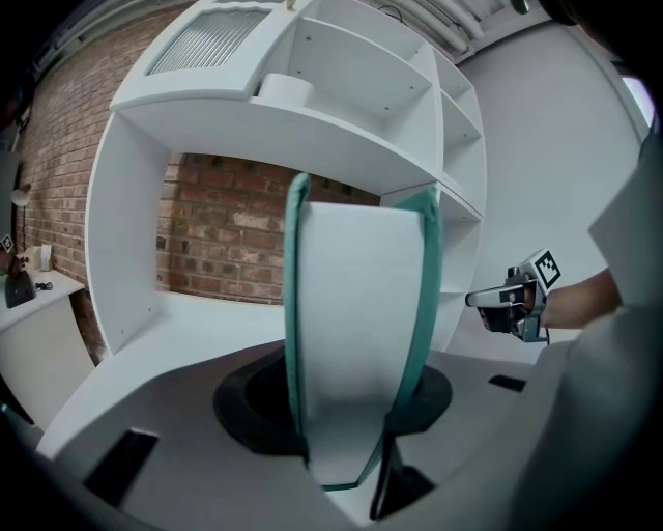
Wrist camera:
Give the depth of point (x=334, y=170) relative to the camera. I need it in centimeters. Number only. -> 39
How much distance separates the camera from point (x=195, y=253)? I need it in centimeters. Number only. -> 43
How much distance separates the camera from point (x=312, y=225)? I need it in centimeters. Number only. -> 5
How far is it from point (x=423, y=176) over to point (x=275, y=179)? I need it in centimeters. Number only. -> 43
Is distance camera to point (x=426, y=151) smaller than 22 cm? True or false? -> False.
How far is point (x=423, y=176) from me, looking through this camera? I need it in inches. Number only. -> 12
